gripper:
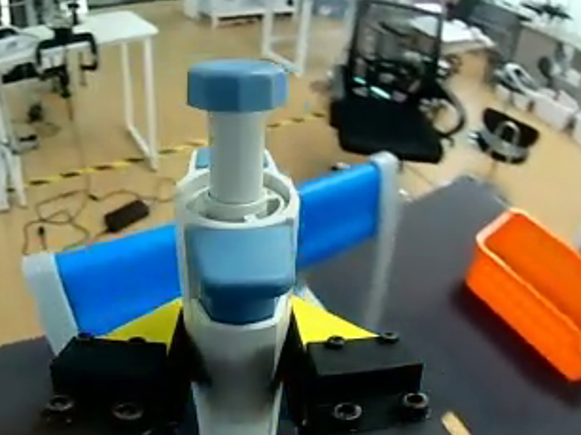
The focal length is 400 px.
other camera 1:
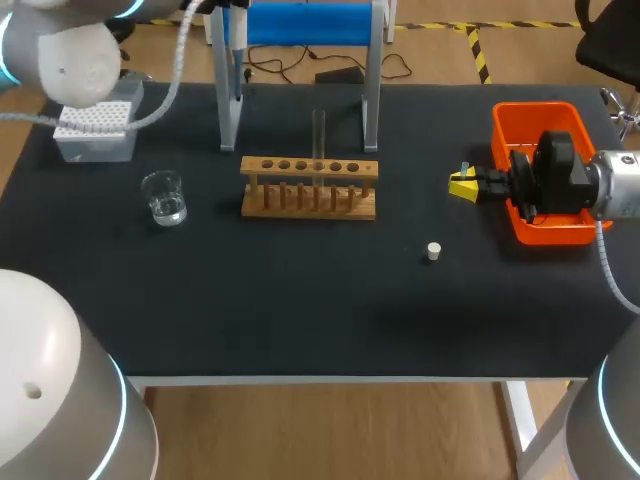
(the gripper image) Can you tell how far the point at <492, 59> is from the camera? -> 13.4 ft
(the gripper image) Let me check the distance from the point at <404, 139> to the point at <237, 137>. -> 5.2 ft
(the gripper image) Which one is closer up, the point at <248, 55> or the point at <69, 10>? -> The point at <69, 10>
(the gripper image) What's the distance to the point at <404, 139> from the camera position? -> 5.1 ft
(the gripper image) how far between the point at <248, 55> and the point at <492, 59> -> 9.6 ft
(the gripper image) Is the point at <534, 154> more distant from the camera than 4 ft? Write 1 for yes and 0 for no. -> 1
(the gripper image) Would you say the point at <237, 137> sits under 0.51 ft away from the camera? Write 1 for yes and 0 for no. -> 1
